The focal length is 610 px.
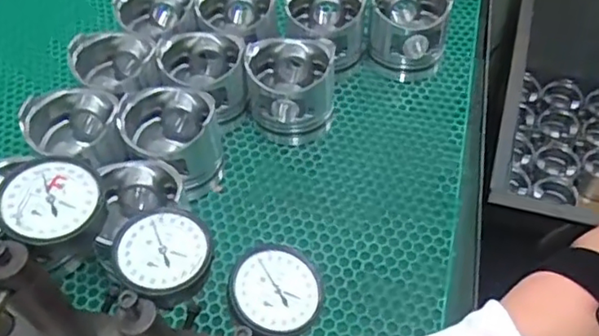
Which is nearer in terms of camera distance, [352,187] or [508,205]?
[352,187]

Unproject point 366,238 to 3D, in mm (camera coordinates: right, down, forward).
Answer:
(65, 69, 590)

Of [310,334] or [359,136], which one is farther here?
[359,136]

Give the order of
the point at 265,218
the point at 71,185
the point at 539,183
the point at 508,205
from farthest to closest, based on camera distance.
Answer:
the point at 539,183
the point at 508,205
the point at 265,218
the point at 71,185

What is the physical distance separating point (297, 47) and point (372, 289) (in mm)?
284

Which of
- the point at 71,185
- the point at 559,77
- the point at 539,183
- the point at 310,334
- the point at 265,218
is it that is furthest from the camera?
the point at 559,77

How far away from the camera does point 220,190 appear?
633mm

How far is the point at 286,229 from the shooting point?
0.602 metres

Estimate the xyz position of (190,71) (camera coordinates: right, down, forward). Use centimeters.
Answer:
(-12.5, -11.1, 69.8)

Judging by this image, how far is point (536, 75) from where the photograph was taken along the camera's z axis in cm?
171.6

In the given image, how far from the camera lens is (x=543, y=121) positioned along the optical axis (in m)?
1.626

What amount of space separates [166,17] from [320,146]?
0.266 m

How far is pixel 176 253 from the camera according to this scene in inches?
13.51

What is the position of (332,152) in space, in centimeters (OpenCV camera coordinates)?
(3.6, -1.7, 66.5)

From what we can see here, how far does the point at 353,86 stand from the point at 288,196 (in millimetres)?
196

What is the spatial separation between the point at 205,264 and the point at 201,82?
35.1cm

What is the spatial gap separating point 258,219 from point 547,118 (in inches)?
49.79

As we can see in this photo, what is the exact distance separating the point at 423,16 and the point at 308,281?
50.8 centimetres

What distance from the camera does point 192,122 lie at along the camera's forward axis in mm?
631

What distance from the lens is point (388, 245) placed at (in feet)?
1.917

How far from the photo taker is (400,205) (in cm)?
62.2

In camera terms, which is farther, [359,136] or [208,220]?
[359,136]

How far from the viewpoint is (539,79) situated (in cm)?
172.7
